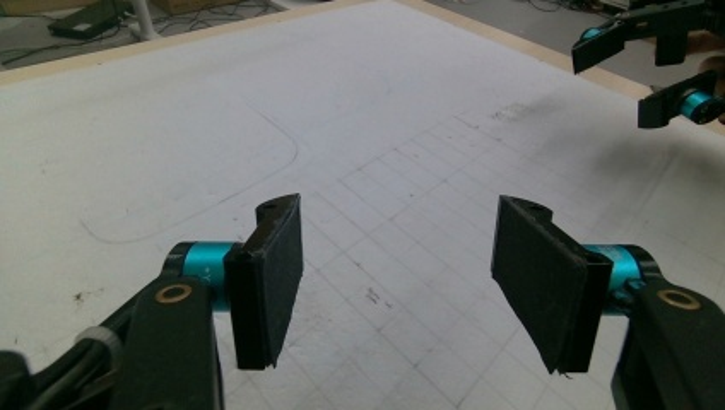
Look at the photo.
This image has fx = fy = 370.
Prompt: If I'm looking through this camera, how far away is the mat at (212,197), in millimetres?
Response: 234 mm

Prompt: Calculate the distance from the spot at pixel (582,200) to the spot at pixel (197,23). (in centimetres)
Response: 225 cm

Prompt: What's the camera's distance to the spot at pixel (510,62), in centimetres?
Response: 43 cm

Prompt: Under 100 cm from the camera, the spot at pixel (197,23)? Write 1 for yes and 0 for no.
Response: 0

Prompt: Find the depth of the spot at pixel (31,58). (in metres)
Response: 1.58 m

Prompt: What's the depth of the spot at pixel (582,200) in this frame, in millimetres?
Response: 269 mm

